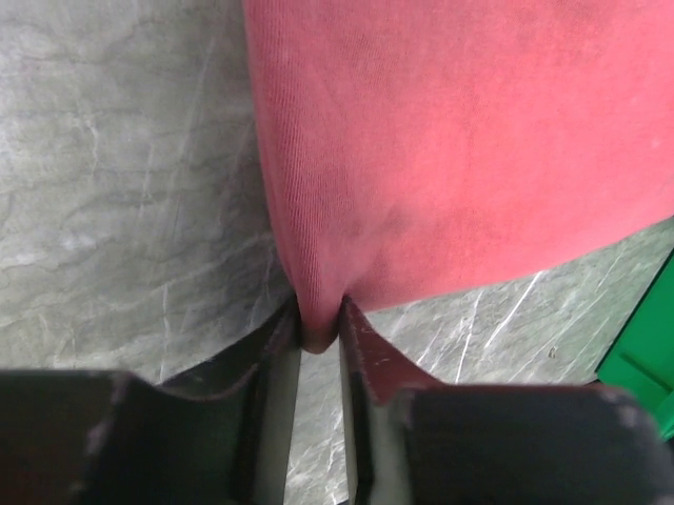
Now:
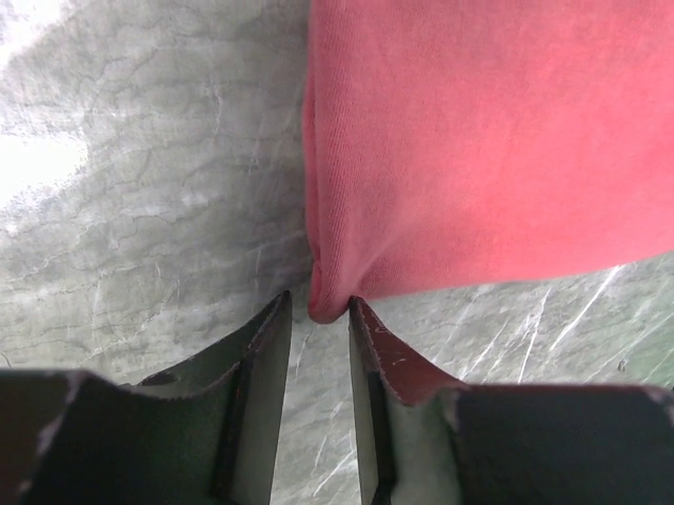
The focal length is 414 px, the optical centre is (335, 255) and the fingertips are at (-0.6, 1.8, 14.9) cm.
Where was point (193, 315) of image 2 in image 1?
[95, 362]
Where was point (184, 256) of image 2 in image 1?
[75, 303]
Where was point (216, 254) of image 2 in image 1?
[114, 297]
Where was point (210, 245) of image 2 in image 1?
[105, 289]
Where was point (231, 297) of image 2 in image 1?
[138, 339]
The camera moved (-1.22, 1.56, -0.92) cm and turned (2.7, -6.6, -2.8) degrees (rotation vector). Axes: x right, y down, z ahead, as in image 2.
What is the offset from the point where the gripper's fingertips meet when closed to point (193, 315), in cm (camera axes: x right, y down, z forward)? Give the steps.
Same point in image 1: (95, 362)
Lens distortion: small
Without the rotation = (95, 362) rotated by (-2.7, 6.6, 2.8) degrees = (147, 366)
Parallax in y = 366 - 315 = 51 px
Pixels from centre = 366 - 255 = 111 px
Depth = (focal length * move down - pixels from centre * move ahead) / parallax = (414 * 1.56 - 111 * (-0.92)) / 51 = (645.84 - (-102.12)) / 51 = 747.96 / 51 = 14.7 cm
Right of the camera = (x - centre x) * depth / focal length = (193 - 335) * 14.7 / 414 = -5.0 cm
Down from the camera = (y - centre y) * depth / focal length = (315 - 255) * 14.7 / 414 = 2.1 cm
Offset = (right, down, depth) - fingertips = (-5.0, 2.1, 14.7) - (-0.6, 1.8, 14.9) = (-4.4, 0.3, -0.2) cm
Would the fingertips close on that exact spot? maybe
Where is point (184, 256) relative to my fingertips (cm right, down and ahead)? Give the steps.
Same point in image 1: (75, 303)
Lens distortion: small
Without the rotation = (75, 303) rotated by (-2.7, 6.6, 2.8) degrees = (134, 308)
Parallax in y = 308 - 256 = 52 px
Pixels from centre = 308 - 255 = 53 px
Depth = (focal length * move down - pixels from centre * move ahead) / parallax = (414 * 1.56 - 53 * (-0.92)) / 52 = (645.84 - (-48.76)) / 52 = 694.6 / 52 = 13.4 cm
Right of the camera = (x - centre x) * depth / focal length = (184 - 335) * 13.4 / 414 = -4.9 cm
Down from the camera = (y - centre y) * depth / focal length = (256 - 255) * 13.4 / 414 = 0.0 cm
Offset = (right, down, depth) - fingertips = (-4.9, 0.0, 13.4) - (-0.6, 1.8, 14.9) = (-4.3, -1.8, -1.5) cm
Would the fingertips close on that exact spot? no
